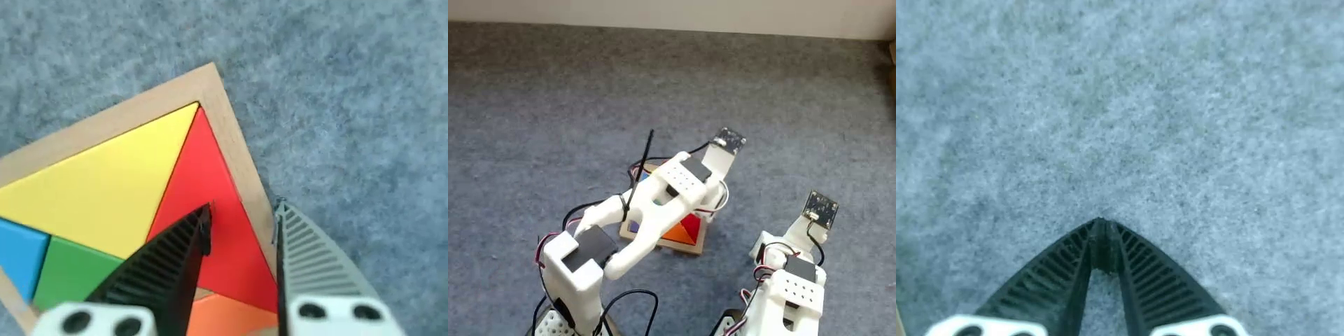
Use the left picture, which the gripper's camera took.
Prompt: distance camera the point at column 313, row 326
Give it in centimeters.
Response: The camera is 6.8 centimeters from the point at column 313, row 326.

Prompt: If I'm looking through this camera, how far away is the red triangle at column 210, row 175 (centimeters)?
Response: It's roughly 12.4 centimeters from the lens.

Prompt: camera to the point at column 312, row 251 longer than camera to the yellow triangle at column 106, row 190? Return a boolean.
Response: False

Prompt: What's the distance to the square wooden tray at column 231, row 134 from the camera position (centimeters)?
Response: Close to 12.1 centimeters.

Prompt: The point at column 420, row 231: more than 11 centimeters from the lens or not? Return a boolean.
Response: True

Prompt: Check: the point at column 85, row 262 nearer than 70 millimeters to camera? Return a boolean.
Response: False

